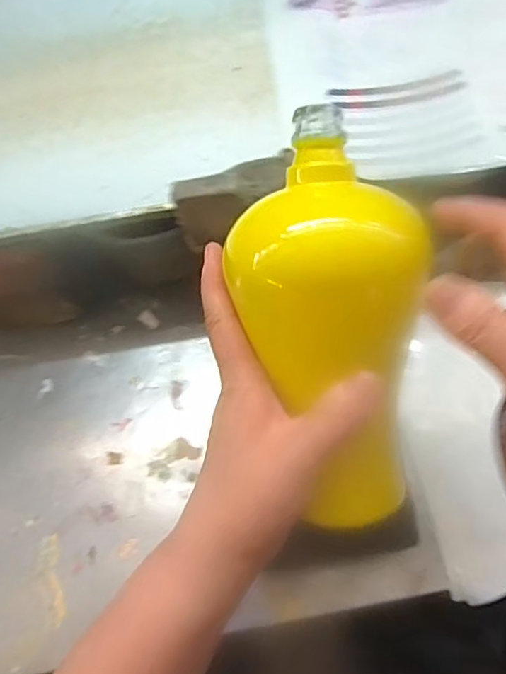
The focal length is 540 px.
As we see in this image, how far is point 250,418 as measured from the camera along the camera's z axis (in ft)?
0.869

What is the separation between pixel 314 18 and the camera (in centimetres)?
50.0

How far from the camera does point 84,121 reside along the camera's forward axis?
1.603 ft

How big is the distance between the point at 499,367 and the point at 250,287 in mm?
121

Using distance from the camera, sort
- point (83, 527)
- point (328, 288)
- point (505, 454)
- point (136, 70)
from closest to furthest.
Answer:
point (505, 454)
point (328, 288)
point (83, 527)
point (136, 70)

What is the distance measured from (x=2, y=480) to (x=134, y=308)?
0.183 m

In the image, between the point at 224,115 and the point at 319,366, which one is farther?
the point at 224,115

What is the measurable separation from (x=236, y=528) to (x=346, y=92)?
364mm

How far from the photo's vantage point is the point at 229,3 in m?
0.524

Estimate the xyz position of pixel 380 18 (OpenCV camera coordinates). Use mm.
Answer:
(117, -288, 488)

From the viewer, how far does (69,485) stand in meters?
0.463

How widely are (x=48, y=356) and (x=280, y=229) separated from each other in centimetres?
33.9

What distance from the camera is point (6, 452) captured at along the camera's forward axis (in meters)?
0.489

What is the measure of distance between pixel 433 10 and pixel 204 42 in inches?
8.24

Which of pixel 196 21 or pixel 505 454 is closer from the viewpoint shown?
pixel 505 454

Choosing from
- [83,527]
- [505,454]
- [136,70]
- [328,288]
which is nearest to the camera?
[505,454]

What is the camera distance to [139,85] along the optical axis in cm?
49.7

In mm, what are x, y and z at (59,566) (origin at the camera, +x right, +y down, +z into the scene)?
(-146, 175, 431)

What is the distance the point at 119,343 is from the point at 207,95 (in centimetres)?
23.2

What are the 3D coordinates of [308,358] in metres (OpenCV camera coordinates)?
(0.029, 0.011, 0.274)

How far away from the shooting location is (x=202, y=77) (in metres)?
0.484

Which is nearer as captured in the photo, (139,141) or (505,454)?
(505,454)

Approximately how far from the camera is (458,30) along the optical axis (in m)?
0.461
